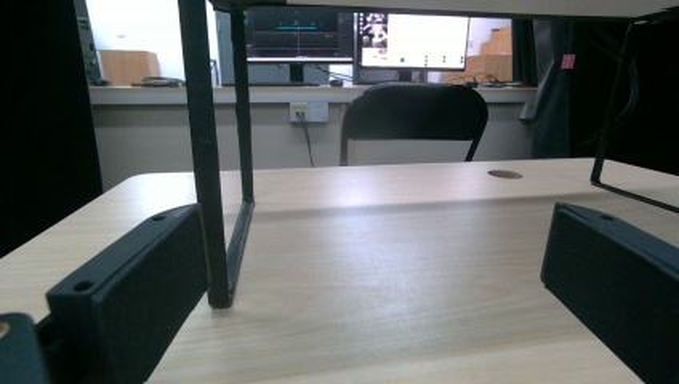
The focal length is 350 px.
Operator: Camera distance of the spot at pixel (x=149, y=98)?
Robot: 55.3 in
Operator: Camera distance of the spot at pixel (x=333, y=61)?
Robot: 72.9 in
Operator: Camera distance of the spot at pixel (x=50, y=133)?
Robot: 44.0 in
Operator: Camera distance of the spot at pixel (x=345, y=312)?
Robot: 8.9 in
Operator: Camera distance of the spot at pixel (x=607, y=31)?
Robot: 51.0 in
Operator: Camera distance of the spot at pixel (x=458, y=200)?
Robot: 17.2 in
